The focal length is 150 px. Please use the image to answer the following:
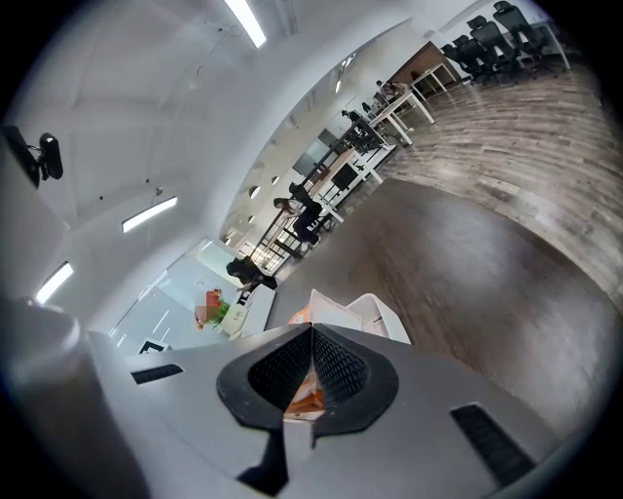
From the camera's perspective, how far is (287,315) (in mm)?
446

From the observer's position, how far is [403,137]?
212.9 cm

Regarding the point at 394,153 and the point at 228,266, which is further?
the point at 394,153

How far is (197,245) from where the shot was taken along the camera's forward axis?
10.680 ft

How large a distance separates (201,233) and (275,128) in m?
3.294

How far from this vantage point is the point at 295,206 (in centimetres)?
270.0

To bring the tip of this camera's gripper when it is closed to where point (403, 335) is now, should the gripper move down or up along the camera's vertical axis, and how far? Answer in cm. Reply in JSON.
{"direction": "down", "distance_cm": 4.5}

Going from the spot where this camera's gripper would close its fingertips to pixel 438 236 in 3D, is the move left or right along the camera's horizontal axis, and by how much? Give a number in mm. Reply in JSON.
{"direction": "right", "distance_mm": 201}

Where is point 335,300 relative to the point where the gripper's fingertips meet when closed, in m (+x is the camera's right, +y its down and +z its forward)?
(0.057, 0.054, 0.203)

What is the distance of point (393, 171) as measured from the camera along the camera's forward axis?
2.032 m

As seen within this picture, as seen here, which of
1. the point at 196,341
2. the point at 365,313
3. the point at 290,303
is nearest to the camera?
the point at 365,313

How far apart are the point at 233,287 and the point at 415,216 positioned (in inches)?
148.96

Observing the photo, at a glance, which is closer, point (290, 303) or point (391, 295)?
point (391, 295)

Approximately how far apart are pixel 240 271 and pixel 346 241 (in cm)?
200.3

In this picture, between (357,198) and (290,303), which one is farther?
(357,198)

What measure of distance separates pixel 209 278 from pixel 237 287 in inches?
27.05

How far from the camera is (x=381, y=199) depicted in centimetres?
40.0

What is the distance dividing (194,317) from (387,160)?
4838 mm

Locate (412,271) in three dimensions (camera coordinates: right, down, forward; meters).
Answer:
(0.151, 0.030, 0.197)

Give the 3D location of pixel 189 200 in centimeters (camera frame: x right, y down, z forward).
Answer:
(-337.7, -140.7, 322.0)

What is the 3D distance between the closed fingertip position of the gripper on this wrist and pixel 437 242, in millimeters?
220

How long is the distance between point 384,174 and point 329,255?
2.497 metres

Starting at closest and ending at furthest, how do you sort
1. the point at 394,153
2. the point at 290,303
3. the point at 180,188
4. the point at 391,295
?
the point at 391,295 < the point at 290,303 < the point at 394,153 < the point at 180,188

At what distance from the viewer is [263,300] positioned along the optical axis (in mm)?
613

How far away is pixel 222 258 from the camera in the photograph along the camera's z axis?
358.0 cm

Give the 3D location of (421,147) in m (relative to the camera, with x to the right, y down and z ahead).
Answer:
(1.709, -1.638, 1.716)

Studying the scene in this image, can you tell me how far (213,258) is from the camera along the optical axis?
338.3 cm
